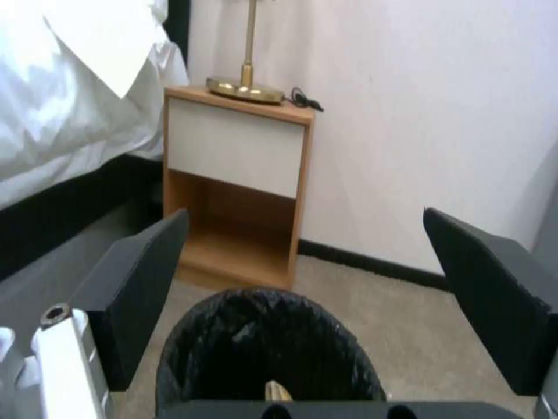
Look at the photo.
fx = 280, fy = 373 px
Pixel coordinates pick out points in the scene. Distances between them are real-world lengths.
Q1. Tell me how far it is between point (367, 188) and point (224, 275).
A1. 56.5 centimetres

Q2. Determine the distance from point (183, 373) to point (268, 135).
A2. 47.7 centimetres

Q3. Depth estimate for point (226, 132), please.
A3. 73.8 centimetres

Q4. In this image, which is closer: point (268, 135) or point (282, 259)?
A4. point (268, 135)

